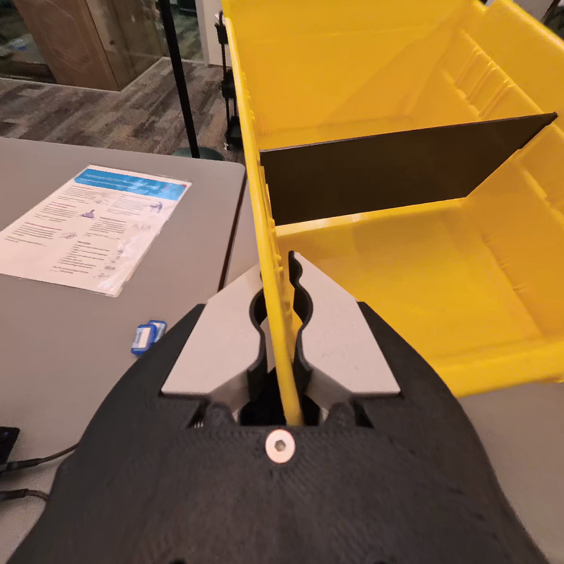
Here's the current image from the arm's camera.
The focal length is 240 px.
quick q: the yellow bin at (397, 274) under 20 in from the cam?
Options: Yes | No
Yes
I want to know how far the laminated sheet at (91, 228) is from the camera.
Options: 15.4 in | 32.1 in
15.4 in
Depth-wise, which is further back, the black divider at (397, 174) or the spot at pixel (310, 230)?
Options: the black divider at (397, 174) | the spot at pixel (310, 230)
the spot at pixel (310, 230)
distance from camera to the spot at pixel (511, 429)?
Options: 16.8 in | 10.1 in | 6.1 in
10.1 in
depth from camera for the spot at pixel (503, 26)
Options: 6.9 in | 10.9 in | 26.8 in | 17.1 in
6.9 in
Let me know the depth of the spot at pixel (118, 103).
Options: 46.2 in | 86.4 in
86.4 in
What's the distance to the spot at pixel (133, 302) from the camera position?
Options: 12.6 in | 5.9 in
12.6 in
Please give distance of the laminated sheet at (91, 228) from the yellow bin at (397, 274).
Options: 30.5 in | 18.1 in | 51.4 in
18.1 in
